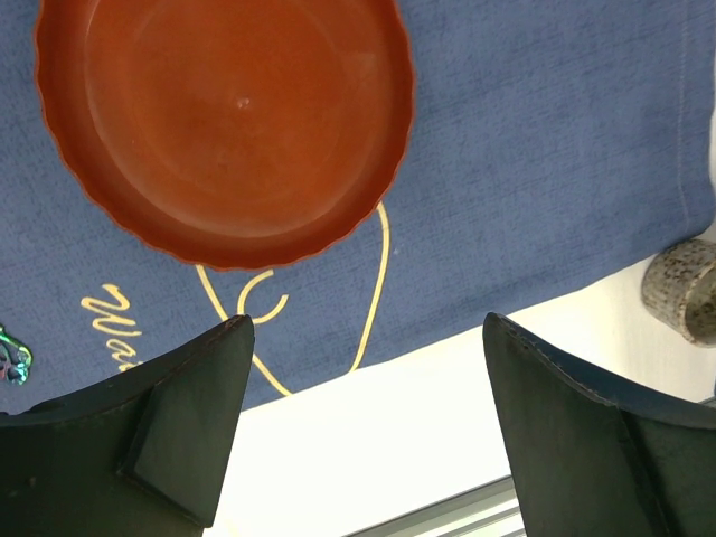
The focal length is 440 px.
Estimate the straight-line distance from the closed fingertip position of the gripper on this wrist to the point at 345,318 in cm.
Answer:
13.3

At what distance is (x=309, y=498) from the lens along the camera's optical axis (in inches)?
13.11

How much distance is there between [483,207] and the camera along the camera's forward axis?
0.889ft

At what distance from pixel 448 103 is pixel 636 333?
0.236 m

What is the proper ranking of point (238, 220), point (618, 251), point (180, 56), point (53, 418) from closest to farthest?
point (53, 418)
point (180, 56)
point (238, 220)
point (618, 251)

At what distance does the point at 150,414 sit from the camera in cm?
8.1

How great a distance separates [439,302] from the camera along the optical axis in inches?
11.41

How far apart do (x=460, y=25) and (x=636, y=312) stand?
0.245m

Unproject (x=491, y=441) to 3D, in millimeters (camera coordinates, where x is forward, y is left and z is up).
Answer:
(348, -102, -138)

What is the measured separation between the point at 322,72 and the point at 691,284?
27.0cm

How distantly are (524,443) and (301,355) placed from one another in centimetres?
19.3

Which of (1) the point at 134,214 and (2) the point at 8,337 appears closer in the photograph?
(1) the point at 134,214

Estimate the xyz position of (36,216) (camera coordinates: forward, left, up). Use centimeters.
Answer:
(22.6, 17.1, 2.8)

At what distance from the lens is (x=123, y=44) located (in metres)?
0.206

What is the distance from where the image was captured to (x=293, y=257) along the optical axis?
24.0 cm

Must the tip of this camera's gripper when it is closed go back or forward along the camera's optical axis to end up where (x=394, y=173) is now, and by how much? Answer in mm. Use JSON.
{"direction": "forward", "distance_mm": 83}

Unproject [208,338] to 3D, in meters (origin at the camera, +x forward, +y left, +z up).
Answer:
(0.119, 0.042, -0.019)

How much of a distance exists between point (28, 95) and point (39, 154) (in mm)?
28

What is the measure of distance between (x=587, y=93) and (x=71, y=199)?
0.295 meters

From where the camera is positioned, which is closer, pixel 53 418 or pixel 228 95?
pixel 53 418

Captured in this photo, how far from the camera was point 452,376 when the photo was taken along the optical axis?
1.038 ft

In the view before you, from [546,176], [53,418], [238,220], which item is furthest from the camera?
[546,176]

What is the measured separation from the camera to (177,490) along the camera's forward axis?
0.300 ft

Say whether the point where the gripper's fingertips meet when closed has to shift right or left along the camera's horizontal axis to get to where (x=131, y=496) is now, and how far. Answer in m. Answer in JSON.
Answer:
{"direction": "left", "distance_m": 0.041}

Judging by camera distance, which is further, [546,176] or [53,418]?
[546,176]

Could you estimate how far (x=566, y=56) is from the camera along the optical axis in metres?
0.247

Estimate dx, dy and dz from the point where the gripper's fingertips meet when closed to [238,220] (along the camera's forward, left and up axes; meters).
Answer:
(0.096, 0.071, 0.046)
